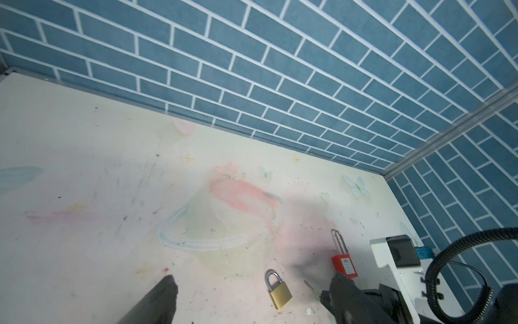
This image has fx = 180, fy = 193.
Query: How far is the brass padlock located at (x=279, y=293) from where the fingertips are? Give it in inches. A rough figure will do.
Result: around 11 in
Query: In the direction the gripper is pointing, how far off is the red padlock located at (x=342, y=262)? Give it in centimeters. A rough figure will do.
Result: around 21 cm
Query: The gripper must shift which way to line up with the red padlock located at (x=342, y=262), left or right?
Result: right
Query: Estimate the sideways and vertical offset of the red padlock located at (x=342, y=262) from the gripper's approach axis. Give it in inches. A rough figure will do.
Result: 8 in to the right / 10 in down
